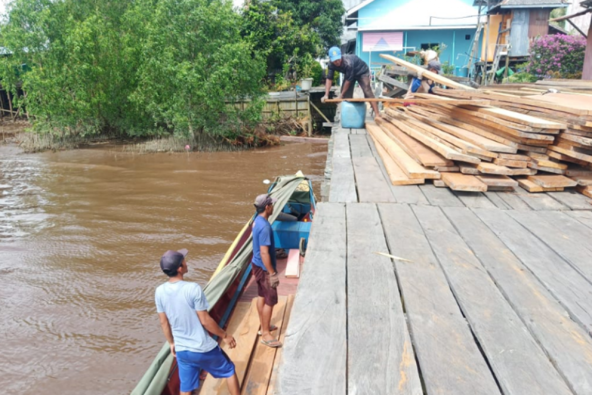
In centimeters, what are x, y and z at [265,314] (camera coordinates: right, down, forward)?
(-33, 125, 470)

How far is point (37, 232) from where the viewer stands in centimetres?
1055

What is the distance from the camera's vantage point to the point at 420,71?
8023mm

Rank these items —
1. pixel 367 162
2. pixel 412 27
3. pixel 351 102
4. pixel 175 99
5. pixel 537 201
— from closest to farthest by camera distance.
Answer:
1. pixel 537 201
2. pixel 367 162
3. pixel 351 102
4. pixel 175 99
5. pixel 412 27

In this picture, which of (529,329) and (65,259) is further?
(65,259)

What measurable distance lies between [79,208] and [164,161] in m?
6.13

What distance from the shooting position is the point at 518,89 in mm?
8250

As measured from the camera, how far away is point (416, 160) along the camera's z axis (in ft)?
17.3

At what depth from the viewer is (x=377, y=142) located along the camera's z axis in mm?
7035

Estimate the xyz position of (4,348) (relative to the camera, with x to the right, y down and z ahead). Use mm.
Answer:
(-4202, 2174, 6301)

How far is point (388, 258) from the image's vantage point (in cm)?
298

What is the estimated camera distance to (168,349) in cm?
402

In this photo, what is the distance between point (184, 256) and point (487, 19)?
979 inches

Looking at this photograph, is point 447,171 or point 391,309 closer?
point 391,309

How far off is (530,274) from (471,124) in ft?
10.7

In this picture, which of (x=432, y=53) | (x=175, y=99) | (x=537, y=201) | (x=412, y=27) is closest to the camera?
(x=537, y=201)

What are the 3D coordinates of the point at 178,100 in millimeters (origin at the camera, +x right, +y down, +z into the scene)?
(-4987, -4088, 18516)

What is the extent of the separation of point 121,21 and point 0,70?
665 centimetres

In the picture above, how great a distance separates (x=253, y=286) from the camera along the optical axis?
20.9ft

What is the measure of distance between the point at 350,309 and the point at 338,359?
42cm

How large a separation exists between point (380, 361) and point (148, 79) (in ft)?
62.7

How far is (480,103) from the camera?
544 cm

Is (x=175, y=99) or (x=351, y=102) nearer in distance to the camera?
(x=351, y=102)
